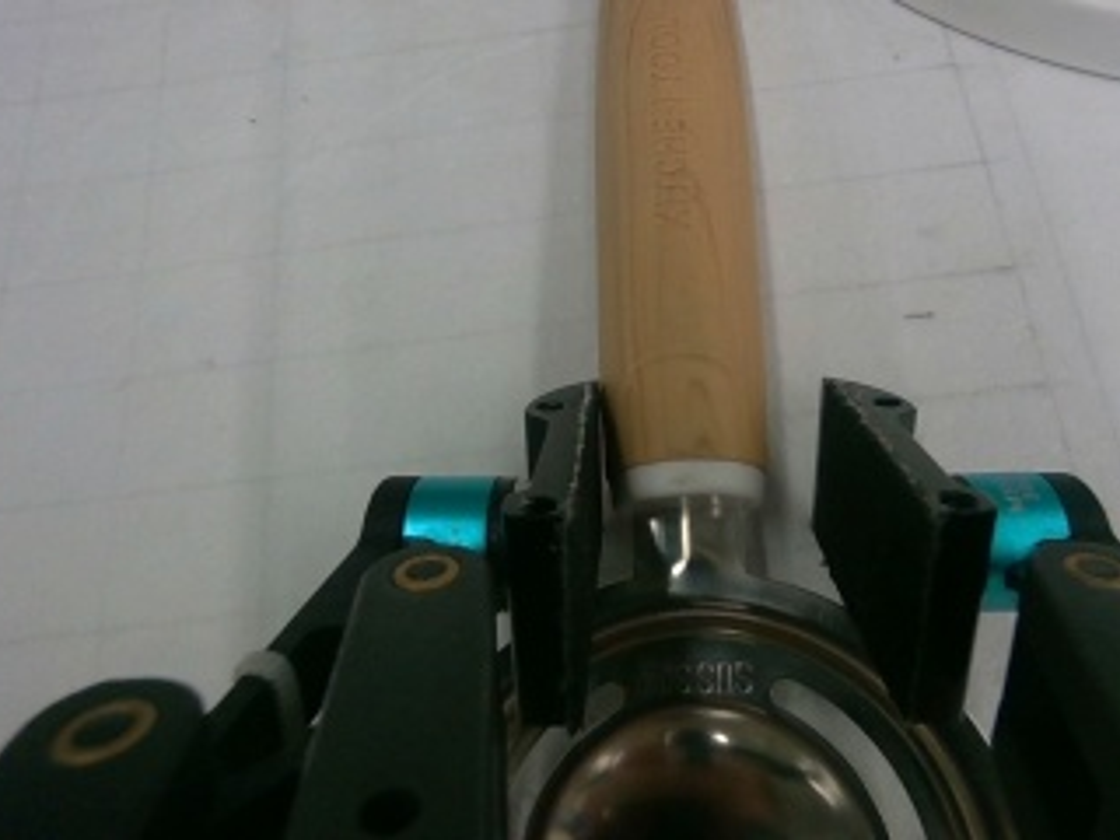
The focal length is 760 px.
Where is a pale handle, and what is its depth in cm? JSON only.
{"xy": [677, 225], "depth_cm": 10.6}
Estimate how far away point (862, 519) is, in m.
0.08
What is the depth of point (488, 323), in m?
0.12
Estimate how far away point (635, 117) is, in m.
0.11
